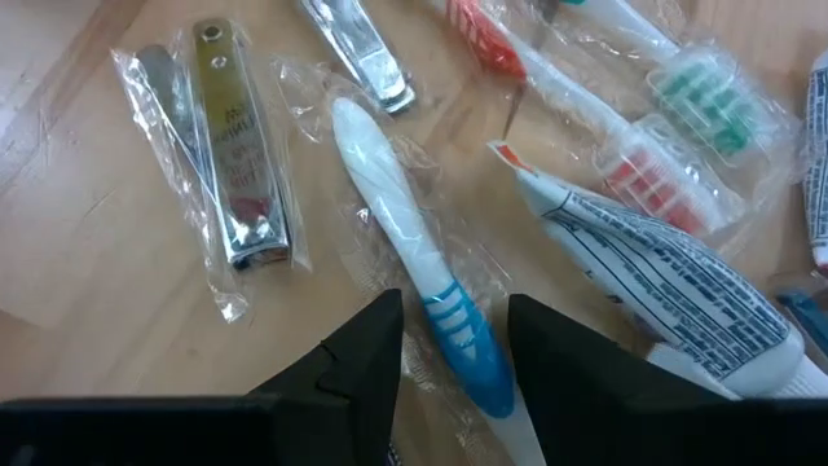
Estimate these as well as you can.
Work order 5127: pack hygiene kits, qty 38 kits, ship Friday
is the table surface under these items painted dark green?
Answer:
No, the surface is a light tan wood color.
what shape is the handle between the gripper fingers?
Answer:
It's long and slender with a rounded end.
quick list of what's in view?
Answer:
Toothbrushes, nail clippers, toothpaste tubes, black gripper fingers
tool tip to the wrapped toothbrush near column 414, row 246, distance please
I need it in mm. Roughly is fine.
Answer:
~20 mm.
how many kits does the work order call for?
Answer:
The work order calls for 38 kits.
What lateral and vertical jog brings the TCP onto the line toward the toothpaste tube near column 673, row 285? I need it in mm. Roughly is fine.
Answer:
49 mm to the right, then 12 mm up.
